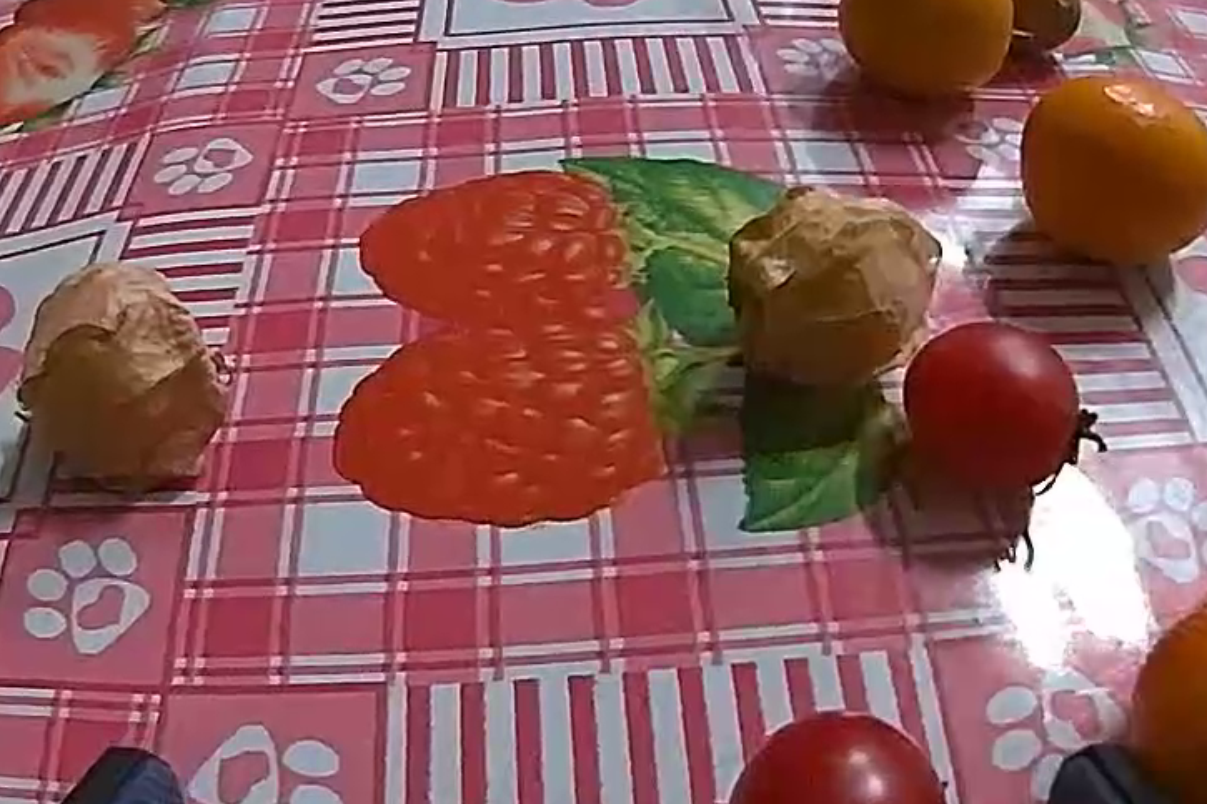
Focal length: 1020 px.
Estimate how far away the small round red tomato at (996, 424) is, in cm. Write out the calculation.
True size: about 2.3 cm
Edges: (959, 327), (1021, 489)
Apparent size = sqrt((1021 - 959)^2 + (489 - 327)^2) = 173 px
Depth = focal length * true size / apparent size = 1020 * 2.3 / 173 = 13.6 cm
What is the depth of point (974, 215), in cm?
17.3
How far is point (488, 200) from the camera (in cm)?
17.4
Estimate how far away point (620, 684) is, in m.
0.120
